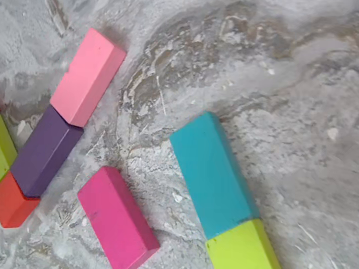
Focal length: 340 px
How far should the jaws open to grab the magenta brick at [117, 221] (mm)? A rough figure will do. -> 32 millimeters.
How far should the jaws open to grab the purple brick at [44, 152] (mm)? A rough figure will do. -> 32 millimeters.
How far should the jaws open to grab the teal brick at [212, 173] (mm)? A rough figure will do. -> 31 millimeters.
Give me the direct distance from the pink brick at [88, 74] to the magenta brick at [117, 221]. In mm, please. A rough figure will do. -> 96 millimeters.
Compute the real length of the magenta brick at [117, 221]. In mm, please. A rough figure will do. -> 63 millimeters.
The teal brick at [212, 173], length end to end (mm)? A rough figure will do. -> 60 millimeters.
